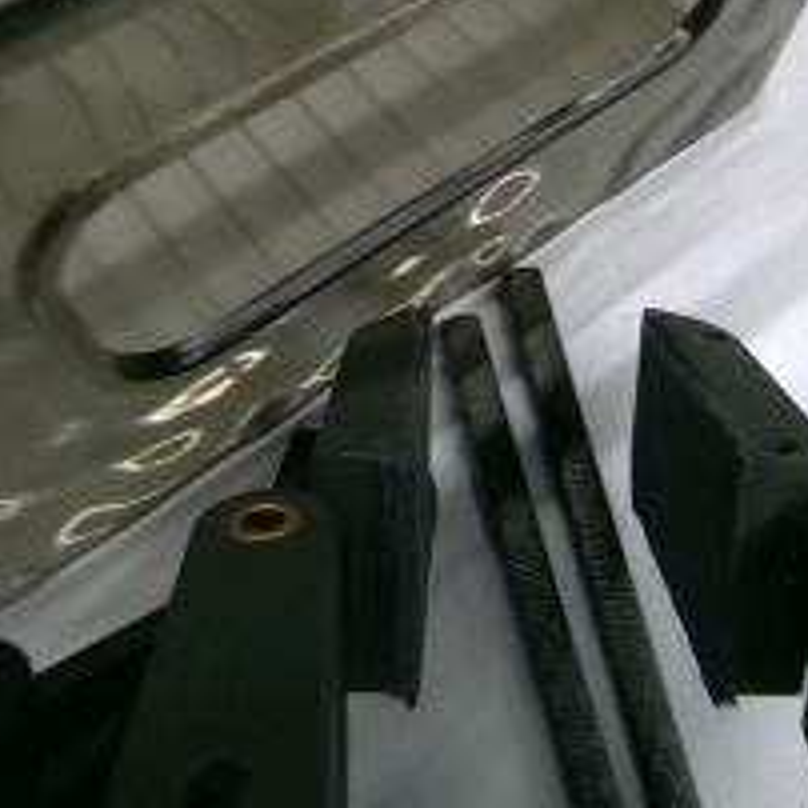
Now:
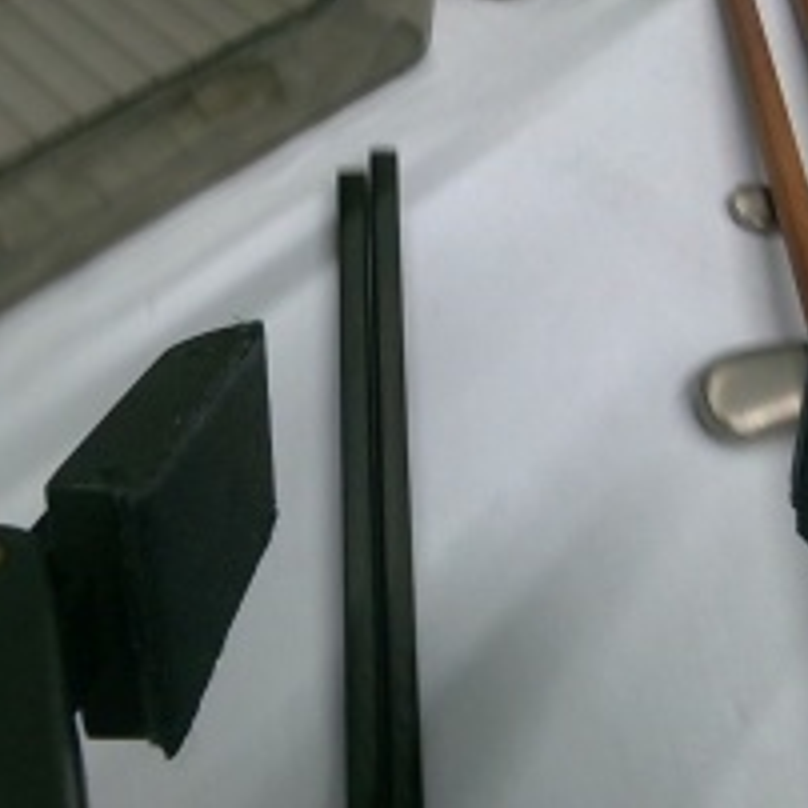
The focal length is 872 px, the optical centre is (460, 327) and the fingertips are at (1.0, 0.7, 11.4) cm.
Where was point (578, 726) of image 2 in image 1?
out of view
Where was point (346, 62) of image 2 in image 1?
[666, 119]
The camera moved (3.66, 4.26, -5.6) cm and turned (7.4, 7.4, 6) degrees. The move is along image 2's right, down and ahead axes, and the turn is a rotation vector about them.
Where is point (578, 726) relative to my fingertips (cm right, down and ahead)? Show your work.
Match in image 1: out of view, so can't triangulate
Depth: about 13.3 cm
Right of the camera = (x - centre x) * depth / focal length = (578 - 460) * 13.3 / 872 = 1.8 cm
Down from the camera = (y - centre y) * depth / focal length = (726 - 327) * 13.3 / 872 = 6.1 cm
Offset = (right, down, depth) - fingertips = (1.8, 6.1, 13.3) - (1.0, 0.7, 11.4) = (0.8, 5.4, 1.9) cm
If I closed now, would that point be between the fingertips? no
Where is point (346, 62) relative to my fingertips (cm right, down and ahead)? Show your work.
Match in image 1: (666, 119)
Lens distortion: small
Corrected for the turn = (666, 119) rotated by (-7.4, -7.4, -6) degrees = (531, 224)
Parallax in x = 531 - 346 = 185 px
Pixels from centre = 531 - 460 = 71 px
Depth = (focal length * move right - pixels from centre * move ahead) / parallax = (872 * 3.66 - 71 * (-5.6)) / 185 = (3191.52 - (-397.6)) / 185 = 3589.12 / 185 = 19.4 cm
Right of the camera = (x - centre x) * depth / focal length = (346 - 460) * 19.4 / 872 = -2.5 cm
Down from the camera = (y - centre y) * depth / focal length = (62 - 327) * 19.4 / 872 = -5.9 cm
Offset = (right, down, depth) - fingertips = (-2.5, -5.9, 19.4) - (1.0, 0.7, 11.4) = (-3.5, -6.6, 8.0) cm
If I closed now, would that point be between the fingertips? no
